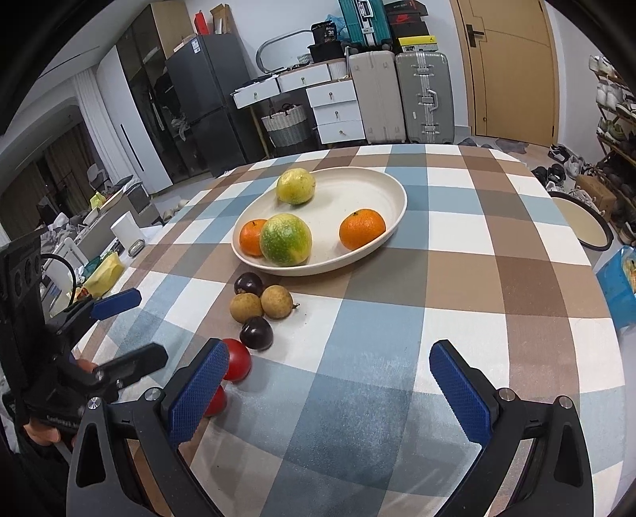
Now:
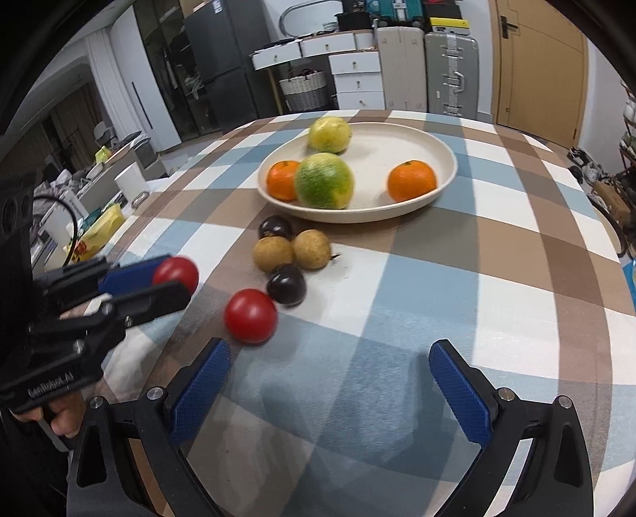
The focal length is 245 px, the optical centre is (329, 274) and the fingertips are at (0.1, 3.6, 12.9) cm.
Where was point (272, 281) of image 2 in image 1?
[243, 332]
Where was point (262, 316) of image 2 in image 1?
[238, 359]
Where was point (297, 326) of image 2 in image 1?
[267, 366]
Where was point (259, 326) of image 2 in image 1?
[236, 368]
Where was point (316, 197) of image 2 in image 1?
[277, 256]
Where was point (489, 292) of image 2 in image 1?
[435, 324]
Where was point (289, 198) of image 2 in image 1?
[259, 255]
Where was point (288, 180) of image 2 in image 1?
[256, 239]
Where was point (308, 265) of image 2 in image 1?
[274, 316]
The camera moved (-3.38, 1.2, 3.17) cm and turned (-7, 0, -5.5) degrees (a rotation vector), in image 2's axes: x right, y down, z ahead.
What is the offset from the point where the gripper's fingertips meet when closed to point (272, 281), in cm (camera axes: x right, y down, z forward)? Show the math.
Same point in image 1: (243, 332)
Lens distortion: too large to triangulate
Depth by eye ≈ 15.1 cm
Right of the camera = (x - centre x) · depth / focal length = (272 - 329) · 15.1 / 245 = -3.5 cm
Down from the camera = (y - centre y) · depth / focal length = (281 - 274) · 15.1 / 245 = 0.4 cm
Offset = (right, down, depth) - fingertips = (-3.5, 0.4, 15.1) - (0.1, 3.6, 12.9) = (-3.6, -3.2, 2.2) cm
Between the fingers? no
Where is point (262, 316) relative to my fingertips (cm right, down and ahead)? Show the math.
Same point in image 1: (238, 359)
Lens distortion: too large to triangulate
Depth by eye ≈ 13.6 cm
Right of the camera ≈ -3.9 cm
Down from the camera ≈ 2.4 cm
Offset = (right, down, depth) - fingertips = (-3.9, 2.4, 13.6) - (0.1, 3.6, 12.9) = (-4.0, -1.2, 0.7) cm
Between the fingers? maybe
